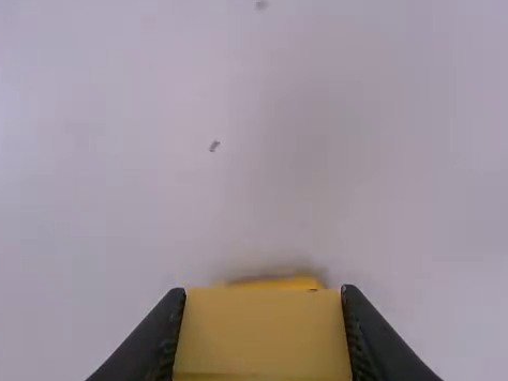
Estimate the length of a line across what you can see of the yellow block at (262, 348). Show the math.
Real size ≈ 3.2 cm
Opposite edges: (178, 348), (346, 348)
Apparent size = 346 - 178 = 168 px
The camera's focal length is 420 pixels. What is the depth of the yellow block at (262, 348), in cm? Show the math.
Distance from the camera = focal length * real size / apparent size = 420 * 3.2 / 168 = 8.0 cm
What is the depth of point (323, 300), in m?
0.085
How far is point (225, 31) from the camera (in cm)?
18.1
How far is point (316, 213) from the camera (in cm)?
19.3
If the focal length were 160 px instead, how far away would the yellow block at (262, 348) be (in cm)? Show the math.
Distance from the camera = focal length * real size / apparent size = 160 * 3.2 / 168 = 3.0 cm
